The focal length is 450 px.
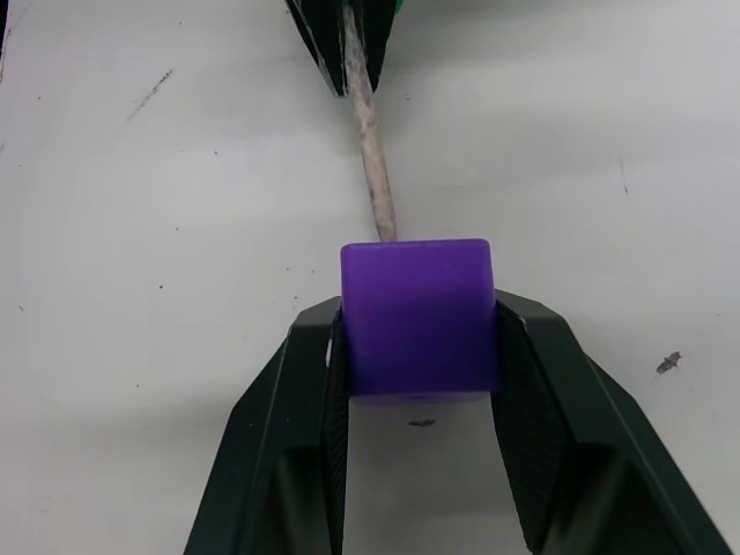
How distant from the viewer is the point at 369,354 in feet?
0.26

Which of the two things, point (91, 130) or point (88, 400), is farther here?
point (91, 130)

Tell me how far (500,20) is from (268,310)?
0.11 meters

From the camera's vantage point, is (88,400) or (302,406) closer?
(302,406)

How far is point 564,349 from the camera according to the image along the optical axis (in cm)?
6.8

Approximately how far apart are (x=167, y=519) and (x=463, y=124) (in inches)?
4.65

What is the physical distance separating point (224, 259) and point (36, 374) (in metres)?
0.05

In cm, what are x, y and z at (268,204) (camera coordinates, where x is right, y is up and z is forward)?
(-2.5, 1.8, 11.6)

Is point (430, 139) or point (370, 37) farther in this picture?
point (430, 139)

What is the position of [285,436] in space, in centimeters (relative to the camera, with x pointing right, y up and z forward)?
(-1.1, -2.1, 5.9)

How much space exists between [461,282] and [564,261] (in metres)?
0.04

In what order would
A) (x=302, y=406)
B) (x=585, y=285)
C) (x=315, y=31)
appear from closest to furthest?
(x=302, y=406), (x=315, y=31), (x=585, y=285)

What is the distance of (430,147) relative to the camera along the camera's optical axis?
0.12m

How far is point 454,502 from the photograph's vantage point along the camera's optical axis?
0.278 ft

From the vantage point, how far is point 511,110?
12.5cm

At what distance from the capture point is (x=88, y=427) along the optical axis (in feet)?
0.33

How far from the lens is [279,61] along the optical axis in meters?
0.13

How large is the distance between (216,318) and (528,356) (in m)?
0.07

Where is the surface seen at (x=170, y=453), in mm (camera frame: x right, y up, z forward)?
(-43, -39, 98)

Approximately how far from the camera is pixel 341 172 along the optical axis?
0.12 meters

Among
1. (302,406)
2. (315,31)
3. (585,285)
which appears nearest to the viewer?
(302,406)

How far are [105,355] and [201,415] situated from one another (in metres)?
0.03

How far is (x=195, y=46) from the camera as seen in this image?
130 mm
